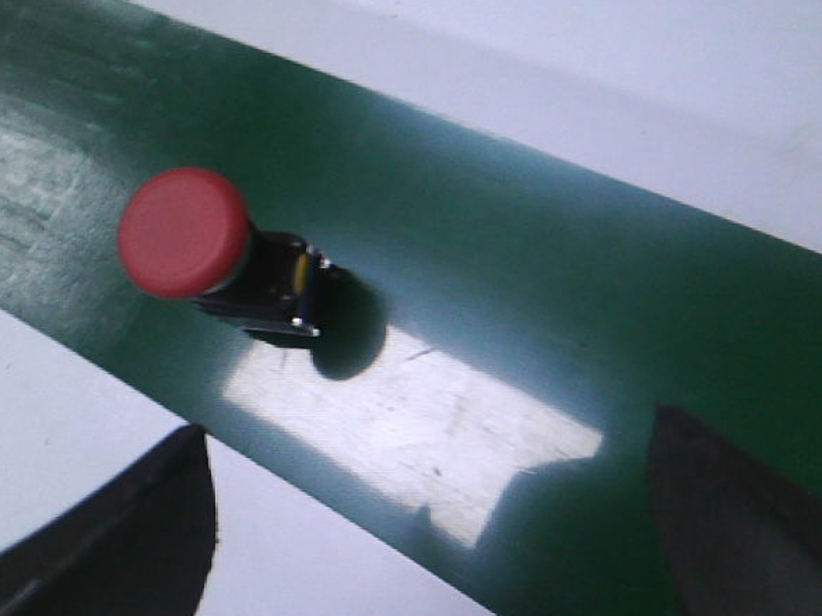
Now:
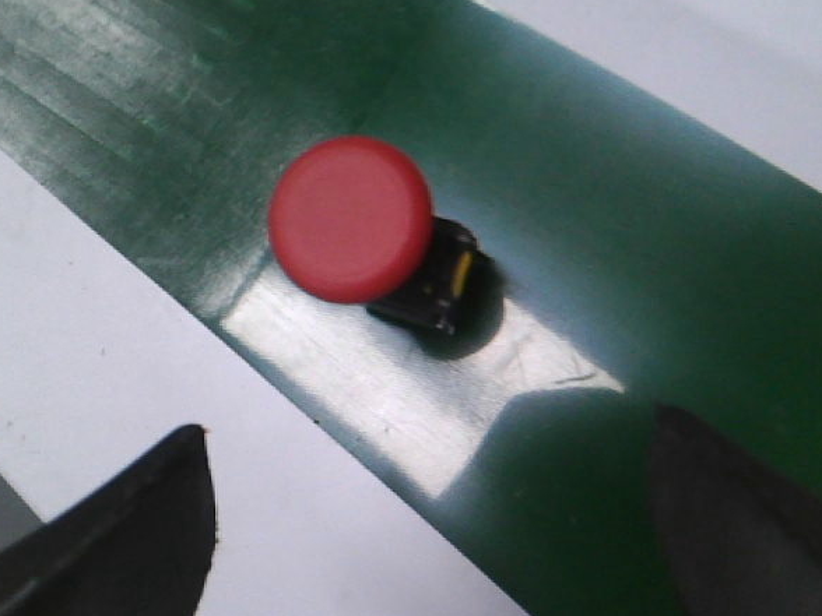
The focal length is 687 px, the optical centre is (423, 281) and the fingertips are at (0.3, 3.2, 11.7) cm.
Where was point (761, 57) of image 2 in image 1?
[579, 88]
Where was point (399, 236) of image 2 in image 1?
[220, 235]
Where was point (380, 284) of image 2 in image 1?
[209, 275]
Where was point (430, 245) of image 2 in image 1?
[250, 241]
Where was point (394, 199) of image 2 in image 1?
[214, 208]
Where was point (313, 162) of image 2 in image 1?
[148, 192]
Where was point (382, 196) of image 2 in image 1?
[204, 207]
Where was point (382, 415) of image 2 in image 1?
[267, 417]
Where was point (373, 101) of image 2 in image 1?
[229, 160]
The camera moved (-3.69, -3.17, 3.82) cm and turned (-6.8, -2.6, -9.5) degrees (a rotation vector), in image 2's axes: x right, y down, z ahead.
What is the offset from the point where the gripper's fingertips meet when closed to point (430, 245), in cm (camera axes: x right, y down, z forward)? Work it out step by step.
Same point in image 1: (250, 241)
Lens distortion: small
Without the rotation = (250, 241) rotated by (6.8, 2.6, 9.5) degrees = (296, 134)
Disparity in x = 296 - 430 = -134 px
Pixels from centre = 296 - 423 = -127 px
Depth = (focal length * move right - pixels from centre * move ahead) / disparity = (687 * (-3.69) - (-127) * 3.82) / (-134) = (-2535.03 - (-485.14)) / (-134) = -2049.89 / (-134) = 15.3 cm
Right of the camera = (x - centre x) * depth / focal length = (430 - 423) * 15.3 / 687 = 0.2 cm
Down from the camera = (y - centre y) * depth / focal length = (245 - 281) * 15.3 / 687 = -0.8 cm
From the fingertips = (right, down, depth) - fingertips = (0.2, -0.8, 15.3) - (0.3, 3.2, 11.7) = (-0.1, -4.0, 3.6) cm
Between the fingers? no
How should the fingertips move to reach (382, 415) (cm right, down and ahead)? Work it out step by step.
Same point in image 1: (267, 417)
Lens distortion: small
Without the rotation = (267, 417) rotated by (6.8, 2.6, 9.5) degrees = (288, 309)
Disparity in y = 309 - 415 = -106 px
Pixels from centre = 309 - 281 = 28 px
Depth = (focal length * move down - pixels from centre * move ahead) / disparity = (687 * (-3.17) - 28 * 3.82) / (-106) = (-2177.79 - 106.96) / (-106) = -2284.75 / (-106) = 21.6 cm
Right of the camera = (x - centre x) * depth / focal length = (382 - 423) * 21.6 / 687 = -1.3 cm
Down from the camera = (y - centre y) * depth / focal length = (415 - 281) * 21.6 / 687 = 4.2 cm
From the fingertips = (right, down, depth) - fingertips = (-1.3, 4.2, 21.6) - (0.3, 3.2, 11.7) = (-1.6, 1.0, 9.9) cm
Between the fingers? no
